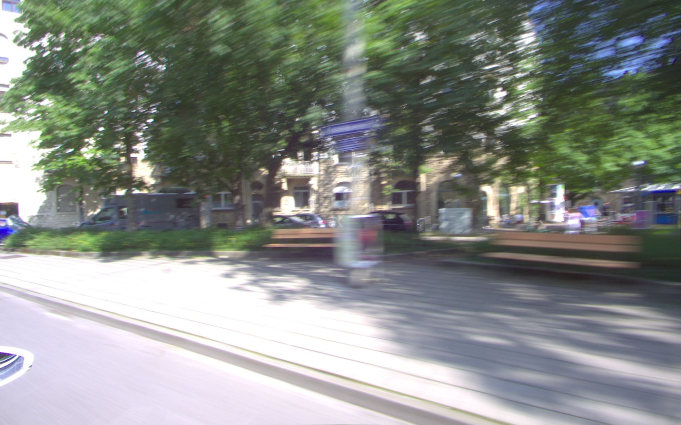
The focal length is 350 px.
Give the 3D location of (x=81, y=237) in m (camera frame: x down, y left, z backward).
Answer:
(0.61, 8.99, -12.09)

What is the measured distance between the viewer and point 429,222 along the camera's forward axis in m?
26.2

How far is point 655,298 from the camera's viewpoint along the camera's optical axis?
16.9 ft

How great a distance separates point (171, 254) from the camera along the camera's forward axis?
433 inches

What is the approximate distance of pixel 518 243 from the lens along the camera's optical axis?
21.5 feet

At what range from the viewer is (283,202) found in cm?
2935

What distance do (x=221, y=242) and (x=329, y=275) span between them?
5.05 m

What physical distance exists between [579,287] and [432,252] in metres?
4.48

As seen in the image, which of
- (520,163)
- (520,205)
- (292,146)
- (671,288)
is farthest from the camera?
(520,205)

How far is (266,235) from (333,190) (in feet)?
60.4

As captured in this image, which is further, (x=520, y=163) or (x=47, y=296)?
(x=520, y=163)

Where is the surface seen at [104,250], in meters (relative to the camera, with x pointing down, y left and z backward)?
(1.02, 7.77, -11.46)

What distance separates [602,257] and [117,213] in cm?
2001

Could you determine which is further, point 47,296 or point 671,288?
point 47,296

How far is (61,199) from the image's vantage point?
26070 mm

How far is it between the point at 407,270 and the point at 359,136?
322 centimetres

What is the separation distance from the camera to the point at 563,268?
21.3 feet

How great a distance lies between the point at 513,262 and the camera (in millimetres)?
6772

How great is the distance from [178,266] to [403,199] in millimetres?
25364

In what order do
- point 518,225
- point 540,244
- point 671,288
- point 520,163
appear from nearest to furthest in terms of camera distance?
1. point 671,288
2. point 540,244
3. point 520,163
4. point 518,225

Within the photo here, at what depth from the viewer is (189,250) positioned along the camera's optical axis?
36.5 feet

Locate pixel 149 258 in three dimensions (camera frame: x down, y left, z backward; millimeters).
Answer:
(1167, 5843, -10618)
